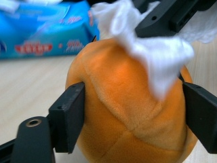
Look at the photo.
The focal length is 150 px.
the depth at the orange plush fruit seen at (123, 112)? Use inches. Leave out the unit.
2.8
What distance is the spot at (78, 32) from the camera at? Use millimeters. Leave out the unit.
254
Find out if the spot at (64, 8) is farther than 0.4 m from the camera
No
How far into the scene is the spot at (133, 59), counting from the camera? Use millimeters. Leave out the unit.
83
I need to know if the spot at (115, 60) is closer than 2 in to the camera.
No
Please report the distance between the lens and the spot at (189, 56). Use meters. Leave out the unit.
0.077
